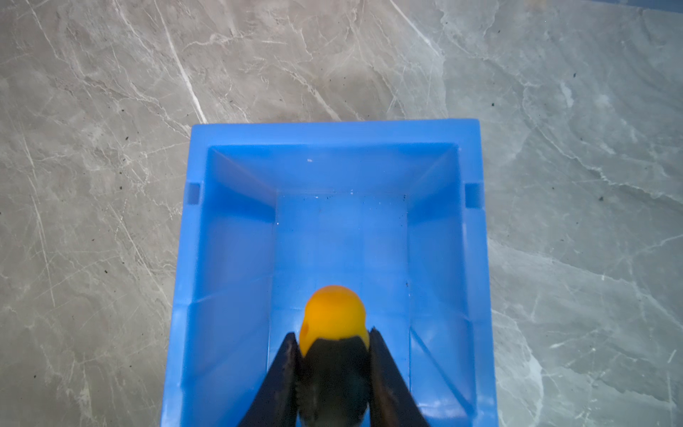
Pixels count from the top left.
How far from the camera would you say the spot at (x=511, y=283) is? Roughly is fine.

21 cm

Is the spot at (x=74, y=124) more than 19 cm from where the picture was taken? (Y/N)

Y

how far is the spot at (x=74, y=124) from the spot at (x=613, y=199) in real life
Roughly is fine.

55 cm

